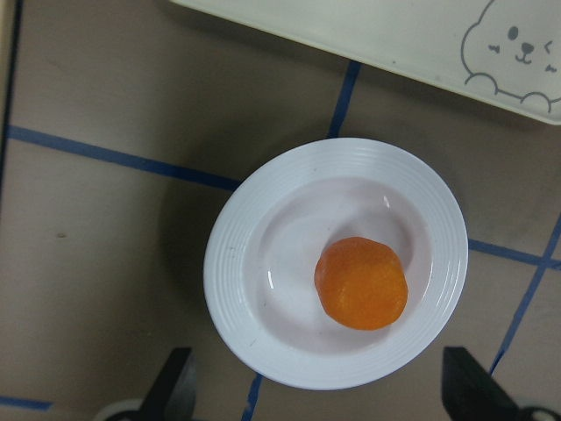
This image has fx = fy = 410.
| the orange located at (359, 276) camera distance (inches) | 11.8 |
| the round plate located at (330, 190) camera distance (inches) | 12.8 |
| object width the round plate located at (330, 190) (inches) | 8.6 |
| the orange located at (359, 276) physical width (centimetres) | 6.6 |
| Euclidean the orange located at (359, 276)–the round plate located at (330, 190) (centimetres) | 7.2 |
